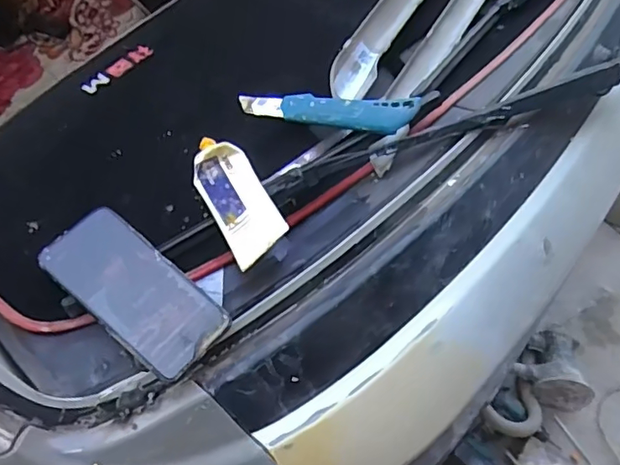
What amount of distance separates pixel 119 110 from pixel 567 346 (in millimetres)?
1293

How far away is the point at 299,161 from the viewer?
0.565m

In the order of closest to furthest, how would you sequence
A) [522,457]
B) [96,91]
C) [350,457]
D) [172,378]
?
[172,378]
[350,457]
[96,91]
[522,457]

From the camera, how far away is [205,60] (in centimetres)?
61.1

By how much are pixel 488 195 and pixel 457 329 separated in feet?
0.502

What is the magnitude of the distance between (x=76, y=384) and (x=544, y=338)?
1281mm

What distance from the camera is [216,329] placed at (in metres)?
0.466

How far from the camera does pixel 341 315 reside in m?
0.515

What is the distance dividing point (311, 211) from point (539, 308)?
1.096ft

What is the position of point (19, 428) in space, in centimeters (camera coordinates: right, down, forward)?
(-22.0, 14.8, 41.4)

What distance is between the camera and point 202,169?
1.729 ft

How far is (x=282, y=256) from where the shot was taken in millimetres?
531

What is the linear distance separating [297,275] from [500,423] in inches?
39.62

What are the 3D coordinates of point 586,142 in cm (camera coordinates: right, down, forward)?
(36.4, -11.8, 70.8)

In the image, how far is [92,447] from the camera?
1.419 ft

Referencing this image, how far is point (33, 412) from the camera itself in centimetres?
42.1

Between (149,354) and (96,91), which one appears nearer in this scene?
(149,354)

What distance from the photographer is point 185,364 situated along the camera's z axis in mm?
451

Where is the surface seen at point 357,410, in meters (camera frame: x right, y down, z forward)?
(0.047, 0.175, 0.533)

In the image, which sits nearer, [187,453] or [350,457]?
[187,453]

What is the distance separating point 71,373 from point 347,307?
0.817ft

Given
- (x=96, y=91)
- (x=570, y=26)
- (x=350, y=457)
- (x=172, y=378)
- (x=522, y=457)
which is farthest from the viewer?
(x=522, y=457)

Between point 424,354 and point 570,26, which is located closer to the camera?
point 424,354
